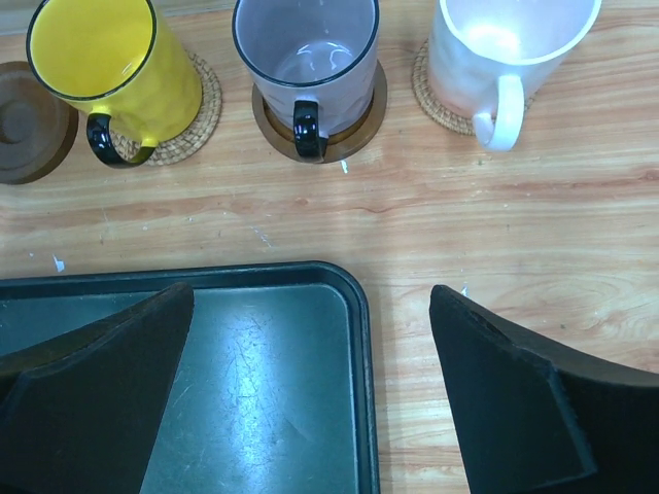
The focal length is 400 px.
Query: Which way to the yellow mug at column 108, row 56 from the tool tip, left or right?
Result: Left
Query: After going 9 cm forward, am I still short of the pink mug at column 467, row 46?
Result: Yes
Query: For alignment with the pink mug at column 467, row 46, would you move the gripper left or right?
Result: Right
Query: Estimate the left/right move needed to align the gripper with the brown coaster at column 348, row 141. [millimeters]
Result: Right: 23 mm
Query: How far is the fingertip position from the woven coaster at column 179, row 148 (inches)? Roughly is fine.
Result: 9 in
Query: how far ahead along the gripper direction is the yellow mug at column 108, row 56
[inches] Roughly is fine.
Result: 9 in
